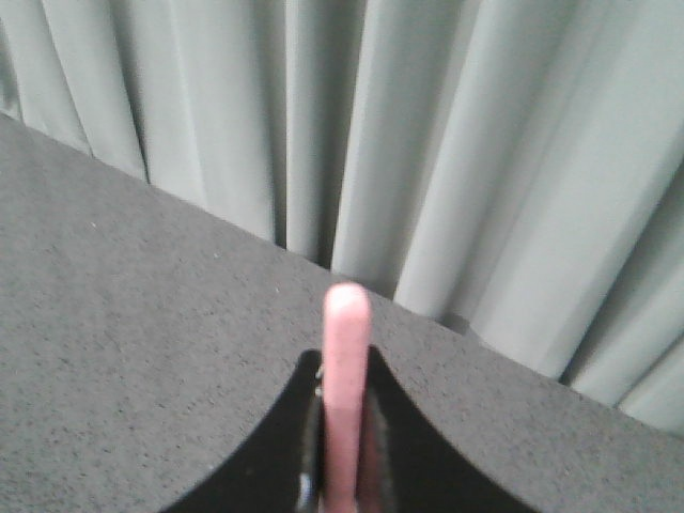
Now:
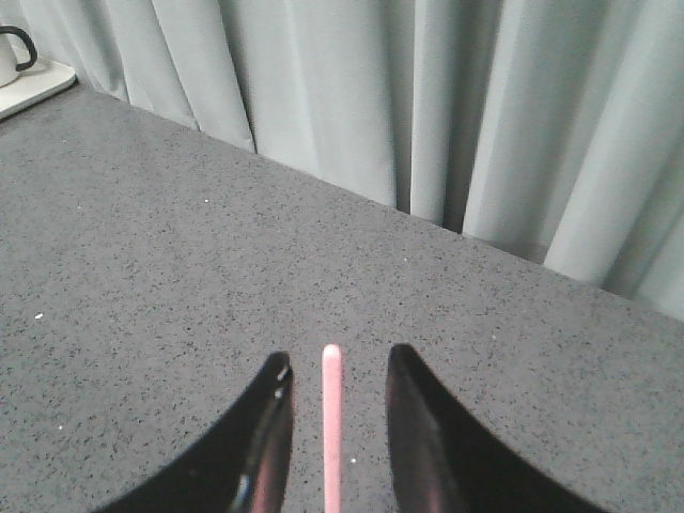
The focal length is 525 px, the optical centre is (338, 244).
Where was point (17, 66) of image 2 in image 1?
out of view
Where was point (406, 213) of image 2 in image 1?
[283, 248]
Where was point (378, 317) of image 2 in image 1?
[247, 341]
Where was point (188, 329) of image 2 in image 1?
[65, 346]
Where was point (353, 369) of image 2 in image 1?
[218, 386]
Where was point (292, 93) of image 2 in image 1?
[185, 133]
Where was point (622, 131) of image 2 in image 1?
[446, 198]
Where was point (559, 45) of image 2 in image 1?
[403, 125]
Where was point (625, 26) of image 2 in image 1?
[450, 116]
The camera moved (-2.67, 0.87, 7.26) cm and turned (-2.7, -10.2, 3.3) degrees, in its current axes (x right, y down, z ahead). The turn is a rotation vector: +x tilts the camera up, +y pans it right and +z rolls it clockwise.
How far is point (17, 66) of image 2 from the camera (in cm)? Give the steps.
Same point in image 1: out of view, so can't triangulate
Depth ≈ 78.8 cm
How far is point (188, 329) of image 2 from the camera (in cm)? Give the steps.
Same point in image 1: (65, 346)
Lens distortion: small
Corrected for the turn = (65, 346) rotated by (2.7, 10.2, -3.3) degrees = (181, 326)
Shift in x = 181 - 188 = -7 px, too small to triangulate
Depth ≈ 45.7 cm
